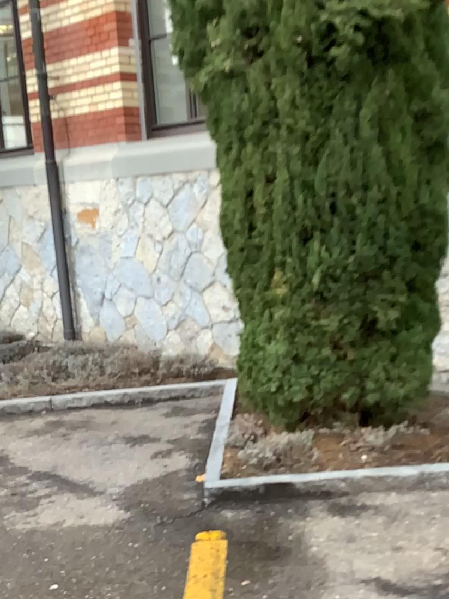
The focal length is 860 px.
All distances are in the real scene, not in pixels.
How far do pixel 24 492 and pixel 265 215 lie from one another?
1.85 metres

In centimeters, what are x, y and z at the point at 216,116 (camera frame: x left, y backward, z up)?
(4, -416, 86)

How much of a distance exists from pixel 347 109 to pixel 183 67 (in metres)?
0.88

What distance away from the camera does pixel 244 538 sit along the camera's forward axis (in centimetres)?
357

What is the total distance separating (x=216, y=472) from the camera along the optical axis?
162 inches

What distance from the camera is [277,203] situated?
4040mm

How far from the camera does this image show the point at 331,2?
3710 millimetres

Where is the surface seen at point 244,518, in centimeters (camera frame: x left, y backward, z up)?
(-9, -378, -97)

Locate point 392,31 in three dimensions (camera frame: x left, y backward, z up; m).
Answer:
(-0.74, -3.90, 1.18)

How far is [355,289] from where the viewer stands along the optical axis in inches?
161

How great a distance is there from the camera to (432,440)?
13.8 ft

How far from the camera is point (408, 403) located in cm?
439

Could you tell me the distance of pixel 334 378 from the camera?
4189 millimetres

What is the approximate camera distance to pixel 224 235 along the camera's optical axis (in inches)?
171
